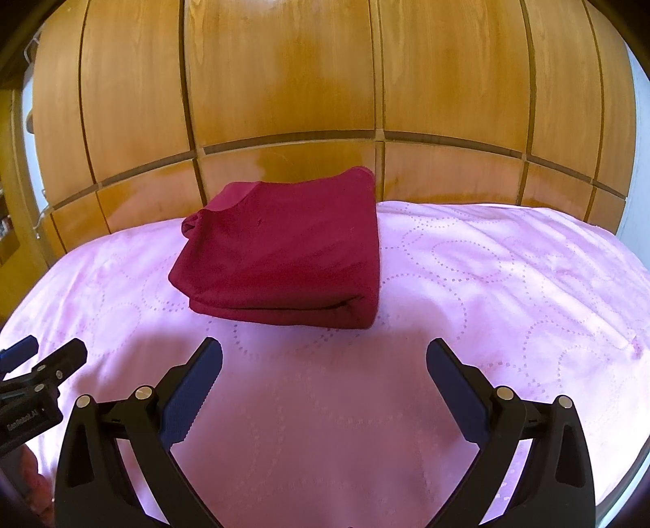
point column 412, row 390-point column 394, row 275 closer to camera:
point column 412, row 390
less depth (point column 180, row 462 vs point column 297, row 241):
point column 180, row 462
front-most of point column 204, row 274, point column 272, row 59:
point column 204, row 274
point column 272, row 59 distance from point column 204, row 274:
16.9 inches
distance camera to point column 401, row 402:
6.6 inches
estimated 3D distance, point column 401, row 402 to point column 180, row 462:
7.1 inches
